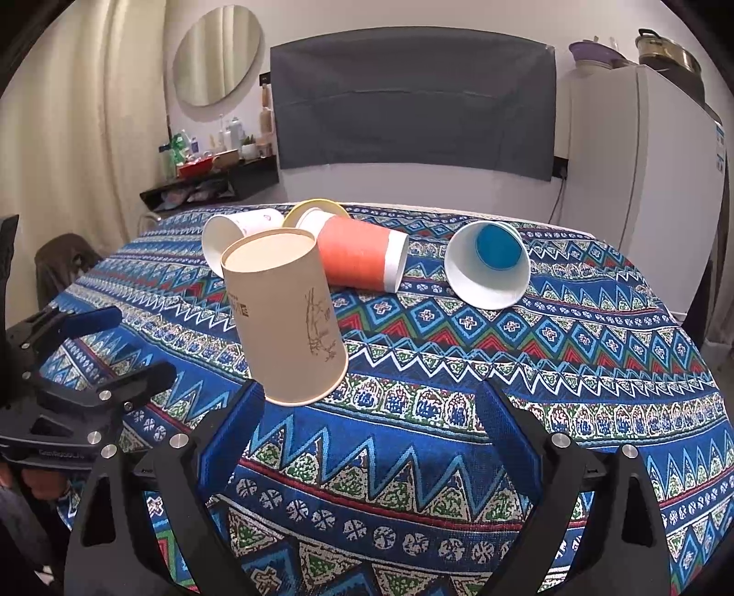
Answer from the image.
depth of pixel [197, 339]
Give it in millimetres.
209 millimetres
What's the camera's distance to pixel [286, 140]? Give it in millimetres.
1044 millimetres
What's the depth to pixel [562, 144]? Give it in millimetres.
781 millimetres
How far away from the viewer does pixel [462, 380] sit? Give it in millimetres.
168 millimetres
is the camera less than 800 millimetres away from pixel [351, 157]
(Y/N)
N
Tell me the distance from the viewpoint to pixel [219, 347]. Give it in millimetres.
200 millimetres
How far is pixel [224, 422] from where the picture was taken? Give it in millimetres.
77 millimetres
